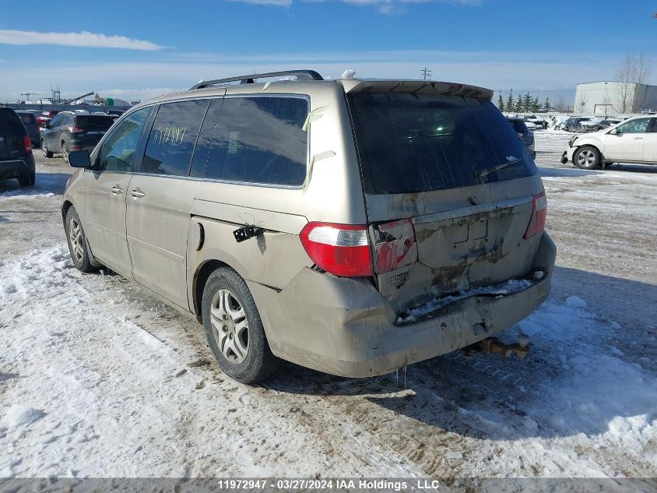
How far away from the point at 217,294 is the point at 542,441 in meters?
2.16

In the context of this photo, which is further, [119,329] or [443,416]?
[119,329]

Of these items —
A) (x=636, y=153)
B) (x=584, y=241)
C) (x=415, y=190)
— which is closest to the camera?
(x=415, y=190)

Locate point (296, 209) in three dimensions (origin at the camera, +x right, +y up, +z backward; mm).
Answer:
(-178, 201, -2822)

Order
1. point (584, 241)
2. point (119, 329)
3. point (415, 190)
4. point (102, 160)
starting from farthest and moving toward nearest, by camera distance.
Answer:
point (584, 241)
point (102, 160)
point (119, 329)
point (415, 190)

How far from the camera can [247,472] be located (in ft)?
8.68

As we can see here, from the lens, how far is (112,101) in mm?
43326

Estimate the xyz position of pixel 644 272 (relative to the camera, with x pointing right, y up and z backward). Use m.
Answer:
(3.59, -0.30, -5.82)

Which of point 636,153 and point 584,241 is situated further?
point 636,153

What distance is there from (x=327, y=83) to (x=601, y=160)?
1694cm

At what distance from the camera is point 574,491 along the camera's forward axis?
2.48 m

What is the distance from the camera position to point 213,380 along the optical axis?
3506 mm

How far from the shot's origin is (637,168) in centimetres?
1807

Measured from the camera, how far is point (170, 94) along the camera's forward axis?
4.32 meters

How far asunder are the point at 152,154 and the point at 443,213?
254 centimetres

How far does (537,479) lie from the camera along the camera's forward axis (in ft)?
8.40

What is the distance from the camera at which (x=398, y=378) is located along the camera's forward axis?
3.49 metres

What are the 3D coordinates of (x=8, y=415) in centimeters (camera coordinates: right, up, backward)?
(-193, -102, -309)

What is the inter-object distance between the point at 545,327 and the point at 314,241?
253 cm

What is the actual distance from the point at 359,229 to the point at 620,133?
57.4 feet

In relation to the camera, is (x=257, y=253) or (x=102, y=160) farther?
(x=102, y=160)

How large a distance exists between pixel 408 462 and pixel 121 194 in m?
3.28

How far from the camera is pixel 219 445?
9.36 ft
